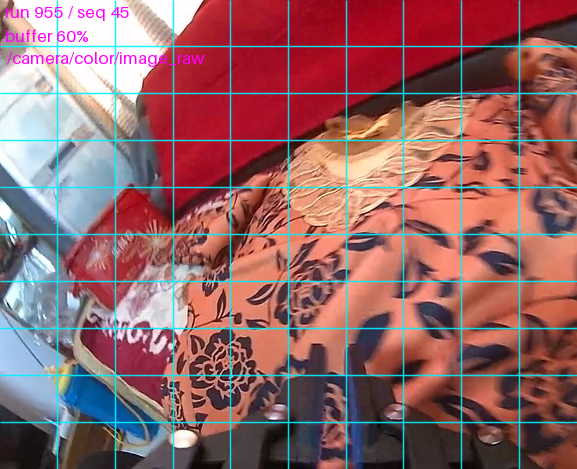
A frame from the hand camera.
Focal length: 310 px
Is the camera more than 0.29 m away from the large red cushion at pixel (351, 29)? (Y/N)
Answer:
Y
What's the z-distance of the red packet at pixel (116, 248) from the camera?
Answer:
0.703 m
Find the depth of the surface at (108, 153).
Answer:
1.237 m
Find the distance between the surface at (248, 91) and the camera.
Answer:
0.632 m
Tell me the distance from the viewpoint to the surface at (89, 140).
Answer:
1.172 m
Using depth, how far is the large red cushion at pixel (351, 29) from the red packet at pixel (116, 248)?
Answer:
0.706 m
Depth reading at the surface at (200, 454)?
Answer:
0.060 m
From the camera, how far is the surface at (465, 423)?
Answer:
0.099 m
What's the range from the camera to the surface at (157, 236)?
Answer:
0.819 m
